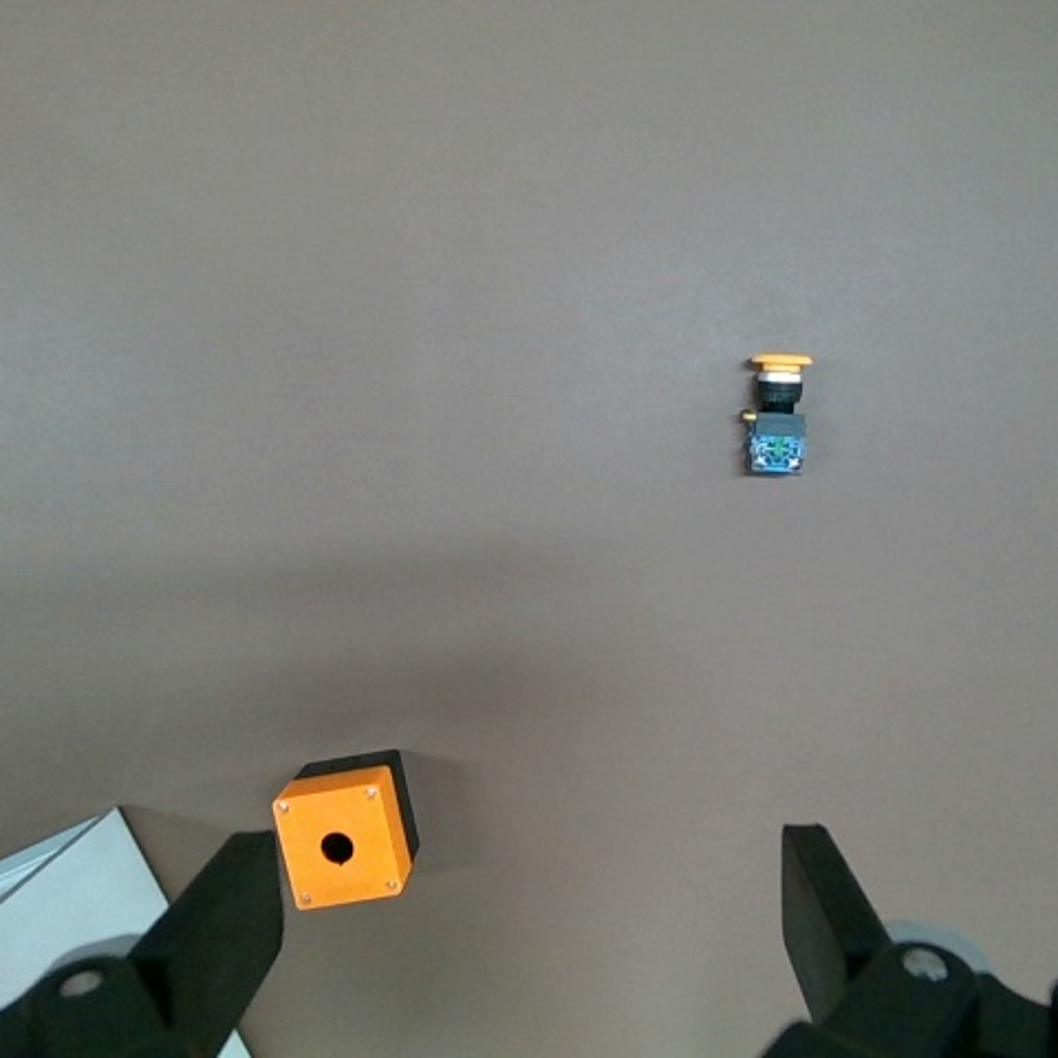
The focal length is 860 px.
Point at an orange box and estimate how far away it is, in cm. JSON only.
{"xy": [344, 816], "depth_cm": 54.8}
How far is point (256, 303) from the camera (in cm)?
56.8
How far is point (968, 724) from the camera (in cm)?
59.9
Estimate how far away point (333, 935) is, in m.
0.62
